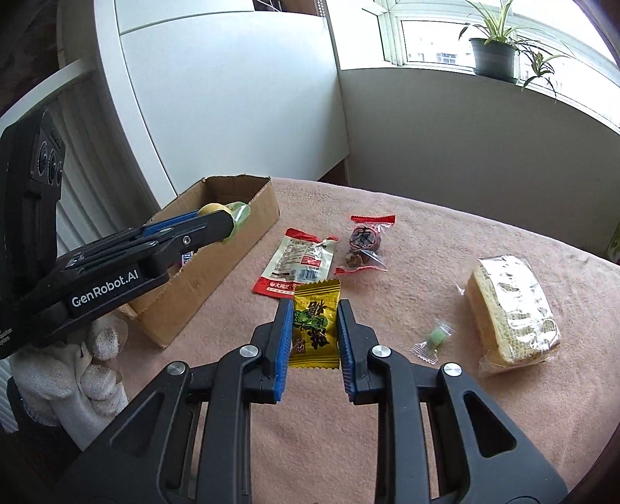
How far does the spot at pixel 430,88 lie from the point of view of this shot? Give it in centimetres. 51.6 centimetres.
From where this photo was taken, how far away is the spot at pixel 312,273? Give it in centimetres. 25.5 centimetres.
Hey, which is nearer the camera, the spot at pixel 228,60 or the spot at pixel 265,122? The spot at pixel 228,60.
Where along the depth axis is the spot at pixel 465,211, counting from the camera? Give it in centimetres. 68.8 centimetres.
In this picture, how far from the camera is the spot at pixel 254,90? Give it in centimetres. 42.8 centimetres.
